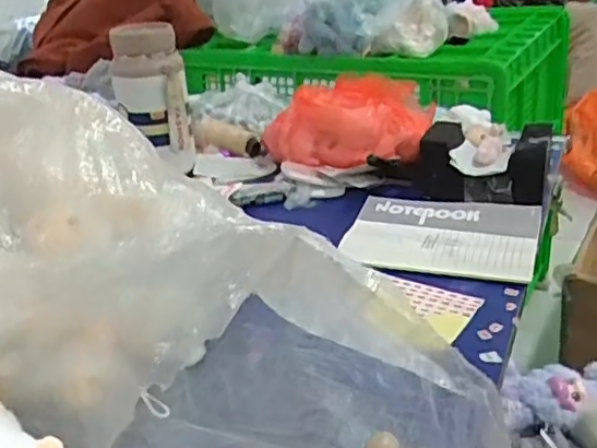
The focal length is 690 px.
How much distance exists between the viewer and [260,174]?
0.96 metres

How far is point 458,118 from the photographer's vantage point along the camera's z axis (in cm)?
95.9

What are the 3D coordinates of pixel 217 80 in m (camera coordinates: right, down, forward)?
(-0.147, -0.261, 1.264)

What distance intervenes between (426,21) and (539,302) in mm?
786

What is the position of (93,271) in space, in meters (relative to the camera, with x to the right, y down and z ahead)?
(-0.126, 0.029, 0.430)

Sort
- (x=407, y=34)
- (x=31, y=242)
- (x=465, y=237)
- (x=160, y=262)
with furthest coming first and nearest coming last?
(x=407, y=34) → (x=465, y=237) → (x=31, y=242) → (x=160, y=262)

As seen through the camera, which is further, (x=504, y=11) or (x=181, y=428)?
(x=504, y=11)

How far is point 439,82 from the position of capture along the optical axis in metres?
1.07

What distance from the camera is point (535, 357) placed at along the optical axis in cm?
155.0

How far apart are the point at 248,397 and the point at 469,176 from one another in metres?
0.43

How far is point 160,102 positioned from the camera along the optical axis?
880 millimetres

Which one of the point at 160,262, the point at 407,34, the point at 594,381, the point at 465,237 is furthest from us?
the point at 407,34

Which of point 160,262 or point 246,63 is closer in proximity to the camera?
point 160,262

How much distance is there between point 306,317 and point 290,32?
0.80m

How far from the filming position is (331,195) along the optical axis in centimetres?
88.4

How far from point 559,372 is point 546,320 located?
2.284ft

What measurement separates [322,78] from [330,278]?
78.6 cm

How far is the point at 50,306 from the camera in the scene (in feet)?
1.46

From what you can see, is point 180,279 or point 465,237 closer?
point 180,279

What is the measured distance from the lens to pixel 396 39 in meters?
1.13

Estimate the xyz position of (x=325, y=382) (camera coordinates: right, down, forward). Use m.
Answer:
(0.021, 0.119, 0.517)

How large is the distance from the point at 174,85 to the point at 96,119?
413 millimetres

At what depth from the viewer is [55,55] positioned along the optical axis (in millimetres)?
1278
